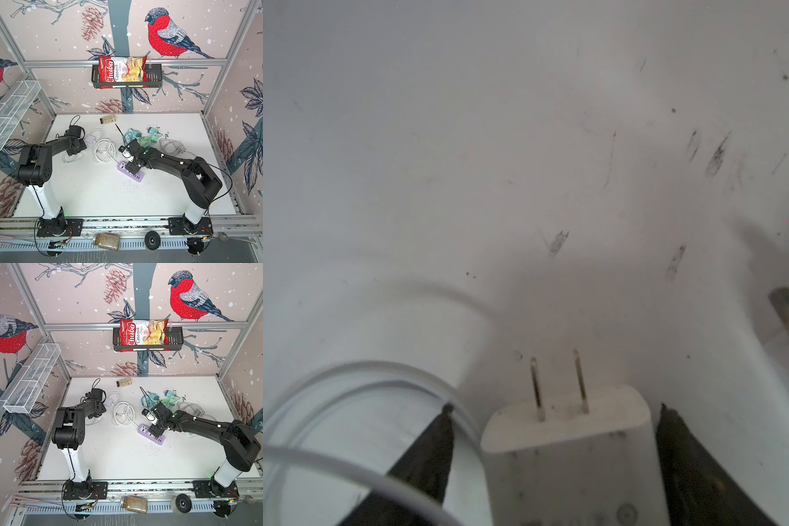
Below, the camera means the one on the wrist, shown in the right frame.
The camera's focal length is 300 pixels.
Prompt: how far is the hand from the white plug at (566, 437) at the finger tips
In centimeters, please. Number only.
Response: 2.3

